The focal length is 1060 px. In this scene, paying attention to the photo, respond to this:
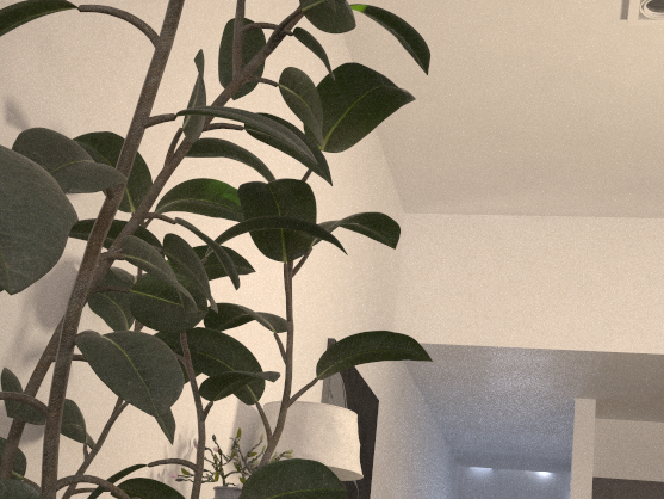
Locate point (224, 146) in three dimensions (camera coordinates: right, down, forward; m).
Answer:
(-0.18, -0.17, 1.83)

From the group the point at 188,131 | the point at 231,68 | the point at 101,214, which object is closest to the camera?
the point at 101,214

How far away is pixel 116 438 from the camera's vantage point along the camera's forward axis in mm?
2433

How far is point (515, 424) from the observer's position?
27.0 feet

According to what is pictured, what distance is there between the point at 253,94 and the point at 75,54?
1.24 m

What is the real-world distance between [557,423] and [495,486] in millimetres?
2565

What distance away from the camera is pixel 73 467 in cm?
222

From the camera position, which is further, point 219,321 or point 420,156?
point 420,156

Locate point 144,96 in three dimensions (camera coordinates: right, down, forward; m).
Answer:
(-0.18, -0.15, 1.03)

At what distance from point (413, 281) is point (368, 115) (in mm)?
4621

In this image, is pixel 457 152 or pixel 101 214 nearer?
pixel 101 214

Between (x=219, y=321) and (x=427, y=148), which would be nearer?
(x=219, y=321)

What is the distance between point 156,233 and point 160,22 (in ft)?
1.70

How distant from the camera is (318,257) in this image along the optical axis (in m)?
4.36

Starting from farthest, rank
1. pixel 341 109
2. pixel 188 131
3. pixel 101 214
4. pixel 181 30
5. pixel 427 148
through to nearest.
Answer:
pixel 427 148 → pixel 181 30 → pixel 341 109 → pixel 188 131 → pixel 101 214

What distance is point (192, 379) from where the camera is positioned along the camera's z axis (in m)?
1.60

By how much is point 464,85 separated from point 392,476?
2.59m

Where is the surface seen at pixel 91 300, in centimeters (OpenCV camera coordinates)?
(-51, 11, 226)

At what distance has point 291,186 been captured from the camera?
166cm

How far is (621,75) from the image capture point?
4775 mm

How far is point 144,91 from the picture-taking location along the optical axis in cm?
103

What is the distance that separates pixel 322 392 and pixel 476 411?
3657 mm

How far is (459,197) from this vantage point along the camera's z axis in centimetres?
623
